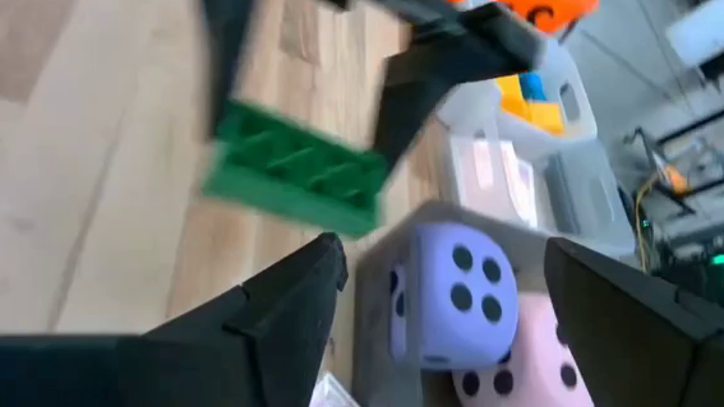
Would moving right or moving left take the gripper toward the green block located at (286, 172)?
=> left
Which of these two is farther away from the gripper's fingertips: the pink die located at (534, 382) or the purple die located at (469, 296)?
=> pink die
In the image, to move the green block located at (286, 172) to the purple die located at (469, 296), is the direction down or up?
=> down
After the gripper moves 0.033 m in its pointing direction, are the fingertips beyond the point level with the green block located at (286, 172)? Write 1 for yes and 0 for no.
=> 0
